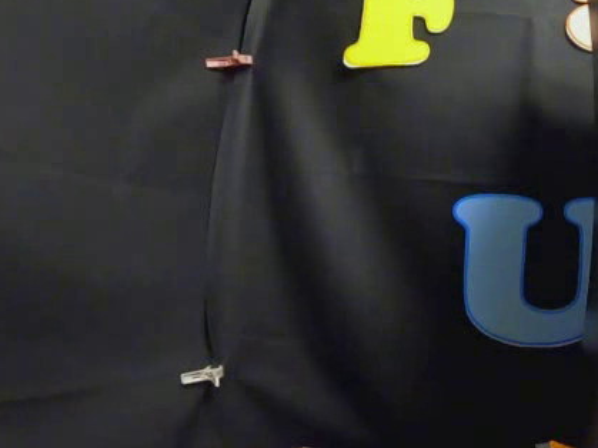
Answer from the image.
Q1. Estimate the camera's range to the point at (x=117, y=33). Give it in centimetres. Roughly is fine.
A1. 70 cm

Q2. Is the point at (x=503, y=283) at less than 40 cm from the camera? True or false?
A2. false

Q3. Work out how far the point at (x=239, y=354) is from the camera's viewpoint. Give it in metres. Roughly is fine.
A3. 0.96 m

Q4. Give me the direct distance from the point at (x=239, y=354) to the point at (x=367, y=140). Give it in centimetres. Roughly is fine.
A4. 58 cm

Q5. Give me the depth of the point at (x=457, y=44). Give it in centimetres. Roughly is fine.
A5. 83 cm

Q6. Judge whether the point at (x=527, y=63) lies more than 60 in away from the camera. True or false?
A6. false

